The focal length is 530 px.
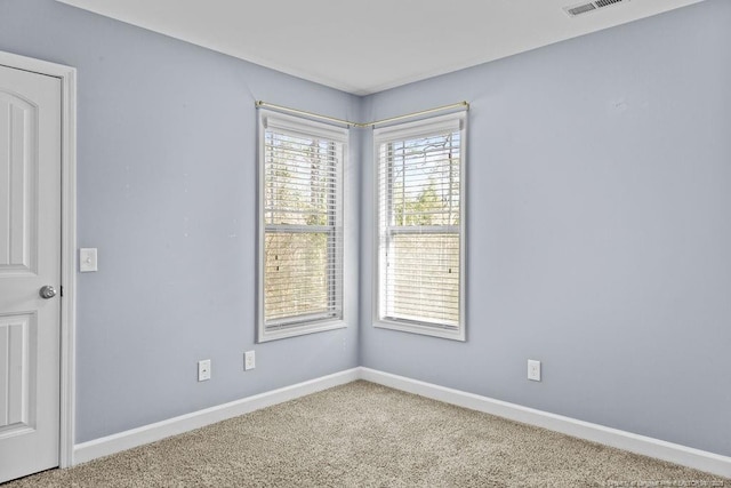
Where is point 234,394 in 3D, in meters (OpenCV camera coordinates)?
(-0.86, 0.99, 3.49)

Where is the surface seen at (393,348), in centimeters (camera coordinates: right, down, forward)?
(22, 81, 413)

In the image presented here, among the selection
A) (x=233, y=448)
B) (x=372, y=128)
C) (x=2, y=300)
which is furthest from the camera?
(x=372, y=128)

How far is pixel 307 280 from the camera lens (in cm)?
402

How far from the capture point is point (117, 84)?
2.88 metres

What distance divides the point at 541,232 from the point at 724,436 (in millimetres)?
1394

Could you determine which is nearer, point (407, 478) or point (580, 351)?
point (407, 478)

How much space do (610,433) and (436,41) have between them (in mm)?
2496

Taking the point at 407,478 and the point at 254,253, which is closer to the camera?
the point at 407,478

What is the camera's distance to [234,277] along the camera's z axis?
3.49 m

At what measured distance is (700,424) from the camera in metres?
2.70

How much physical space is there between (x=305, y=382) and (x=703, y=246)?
2683mm

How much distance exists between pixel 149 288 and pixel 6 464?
105cm

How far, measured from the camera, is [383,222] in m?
4.21

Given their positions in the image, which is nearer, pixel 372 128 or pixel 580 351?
pixel 580 351

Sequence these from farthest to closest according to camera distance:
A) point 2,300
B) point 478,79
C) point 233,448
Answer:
1. point 478,79
2. point 233,448
3. point 2,300

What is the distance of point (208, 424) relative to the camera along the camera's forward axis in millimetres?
3303

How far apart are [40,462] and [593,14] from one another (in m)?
3.63

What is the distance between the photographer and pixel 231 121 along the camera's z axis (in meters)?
3.45

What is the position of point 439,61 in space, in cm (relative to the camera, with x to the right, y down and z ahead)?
(50, -123, 356)

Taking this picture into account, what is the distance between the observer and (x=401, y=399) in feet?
12.5

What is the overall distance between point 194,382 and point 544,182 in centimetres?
249

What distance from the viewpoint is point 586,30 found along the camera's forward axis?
303cm
